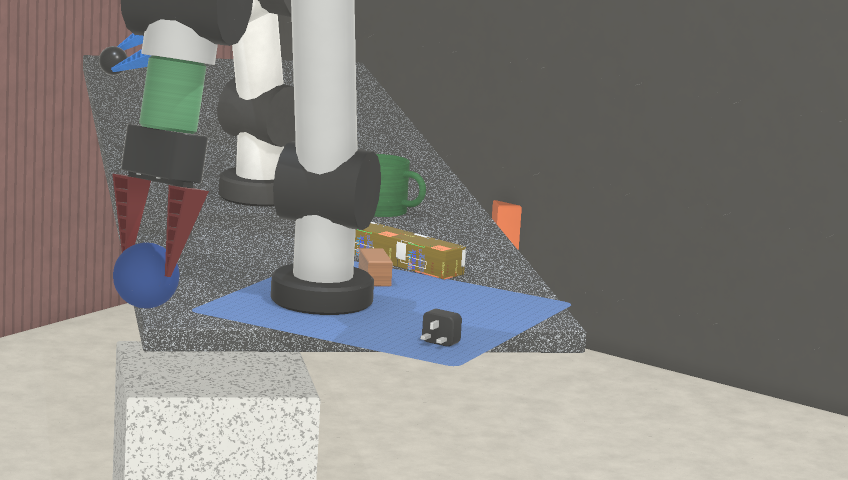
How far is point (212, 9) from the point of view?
239.7 centimetres

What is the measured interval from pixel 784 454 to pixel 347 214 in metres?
2.69

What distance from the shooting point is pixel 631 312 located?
6010 mm

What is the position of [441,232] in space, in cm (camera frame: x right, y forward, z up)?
(2.5, 339.4, 1.1)

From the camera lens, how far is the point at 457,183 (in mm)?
3704

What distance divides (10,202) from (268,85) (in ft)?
8.26

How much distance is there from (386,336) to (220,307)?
226mm

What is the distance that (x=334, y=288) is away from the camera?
2943 millimetres

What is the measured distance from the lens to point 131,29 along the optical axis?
2452 millimetres

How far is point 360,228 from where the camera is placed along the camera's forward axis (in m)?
2.95

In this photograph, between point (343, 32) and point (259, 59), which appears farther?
point (259, 59)

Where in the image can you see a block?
[376,265]

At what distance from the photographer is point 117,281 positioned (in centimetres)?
244.8

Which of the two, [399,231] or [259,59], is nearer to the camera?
[399,231]

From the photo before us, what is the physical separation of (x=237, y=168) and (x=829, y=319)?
251.9 centimetres

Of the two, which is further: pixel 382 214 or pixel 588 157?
pixel 588 157

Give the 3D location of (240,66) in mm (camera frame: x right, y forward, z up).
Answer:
(-268, 3449, 253)

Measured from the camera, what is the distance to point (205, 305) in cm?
295.9
